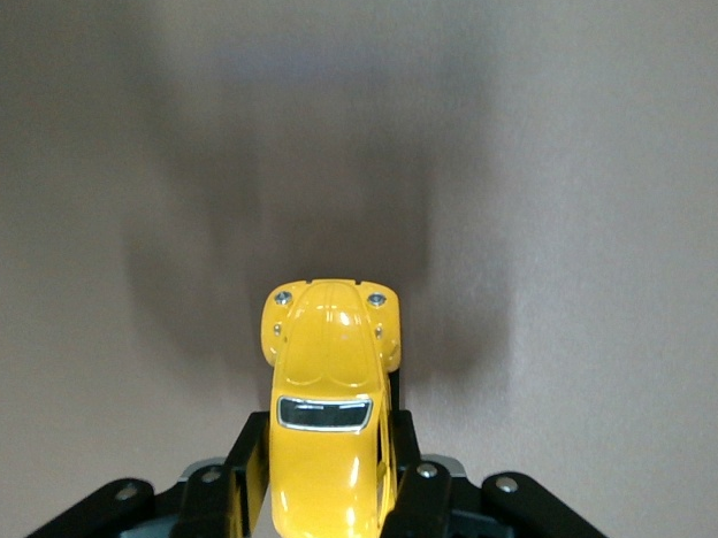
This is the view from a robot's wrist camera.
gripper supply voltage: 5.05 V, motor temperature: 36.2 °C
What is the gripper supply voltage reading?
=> 5.05 V
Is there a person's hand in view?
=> No, there is no hand in view.
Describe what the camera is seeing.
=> A small, shiny toy car sits between the black jaws of a gripper at the bottom of the view. Behind it is a plain grey surface with soft, blurry shadows spread across it.
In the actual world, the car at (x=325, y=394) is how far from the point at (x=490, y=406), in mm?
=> Just about 67 mm.
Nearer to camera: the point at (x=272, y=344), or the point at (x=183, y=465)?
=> The closer one is the point at (x=272, y=344).
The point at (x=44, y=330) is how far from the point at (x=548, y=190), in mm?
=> It comes to 194 mm.
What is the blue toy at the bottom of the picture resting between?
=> The toy is yellow; it's between two black gripper fingers.
